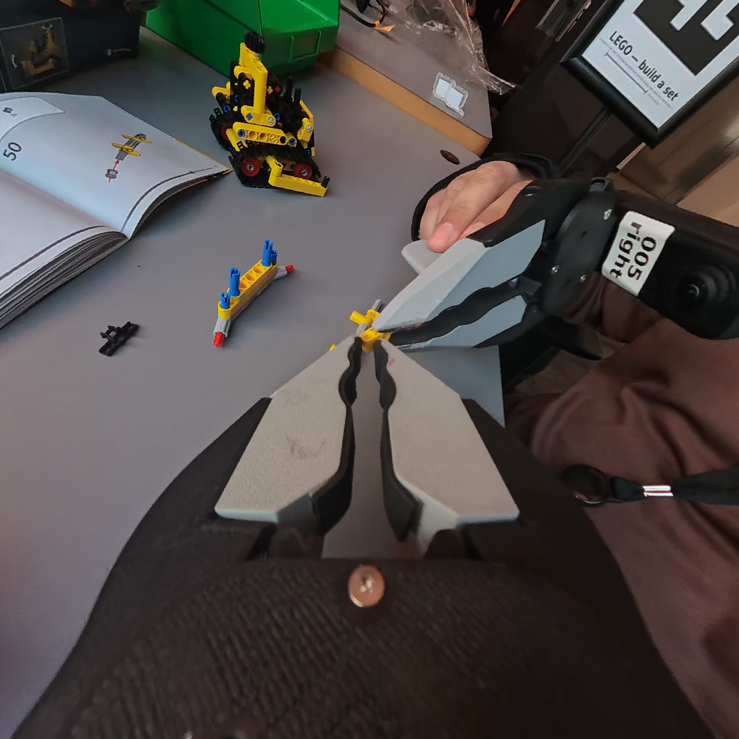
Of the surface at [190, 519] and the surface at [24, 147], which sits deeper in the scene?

surface at [24, 147]

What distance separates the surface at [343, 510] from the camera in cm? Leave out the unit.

7.7

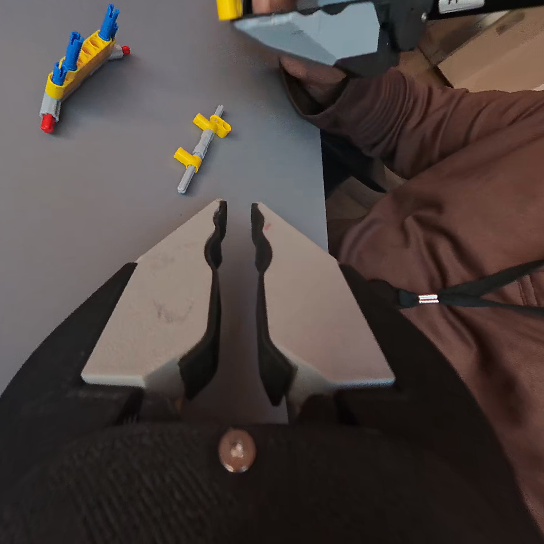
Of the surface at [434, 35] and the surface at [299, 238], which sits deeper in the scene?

surface at [434, 35]

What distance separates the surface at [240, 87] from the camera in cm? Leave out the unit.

23.7

